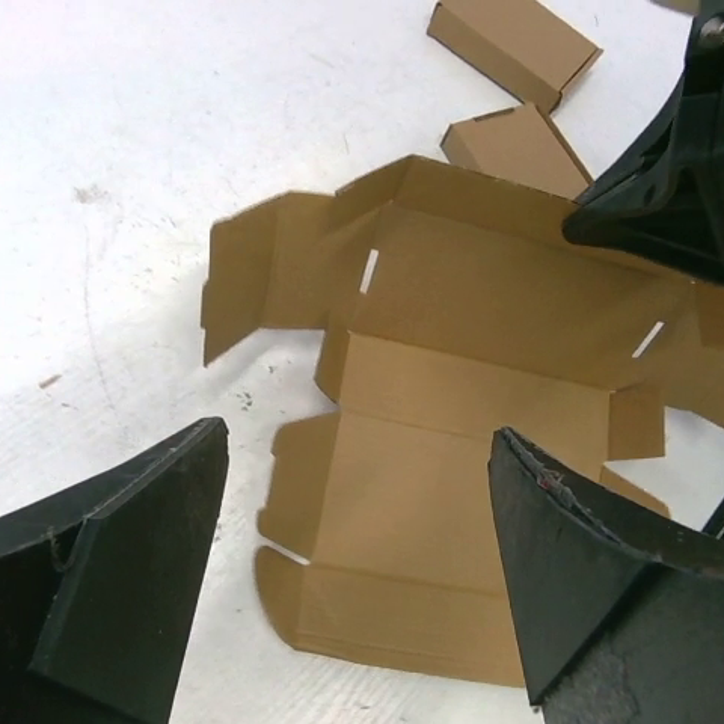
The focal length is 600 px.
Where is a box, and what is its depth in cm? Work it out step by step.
Position in the image: (466, 323)
Edges: (343, 658), (562, 238)
Span in pixels = √((562 − 343)² + (658 − 238)²) = 474 px
True span ≈ 24.9 cm
Depth = focal length × true span ÷ span in pixels = 600 × 24.9 ÷ 474 = 31.5 cm
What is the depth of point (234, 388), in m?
0.363
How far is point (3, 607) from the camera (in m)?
0.062
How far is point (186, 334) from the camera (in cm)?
36.8
